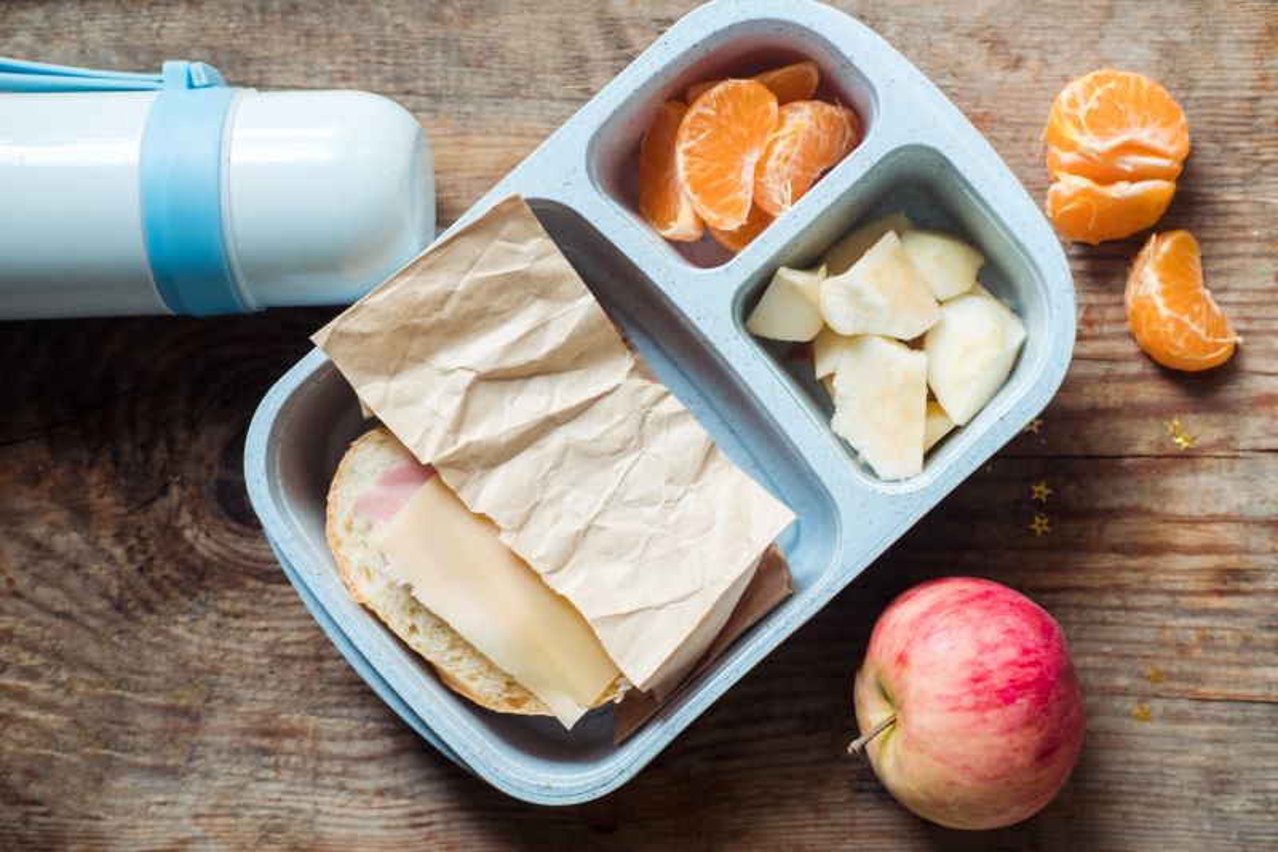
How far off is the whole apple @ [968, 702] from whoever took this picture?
It's roughly 49.5 centimeters from the lens.
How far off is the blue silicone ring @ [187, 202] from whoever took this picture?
It's roughly 49.3 centimeters from the lens.
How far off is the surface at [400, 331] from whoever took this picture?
It's roughly 49.8 centimeters from the lens.
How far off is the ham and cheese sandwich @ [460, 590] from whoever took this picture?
It's roughly 50.7 centimeters from the lens.
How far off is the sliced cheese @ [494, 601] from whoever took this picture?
It's roughly 50.7 centimeters from the lens.
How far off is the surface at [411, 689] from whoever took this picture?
It's roughly 50.6 centimeters from the lens.
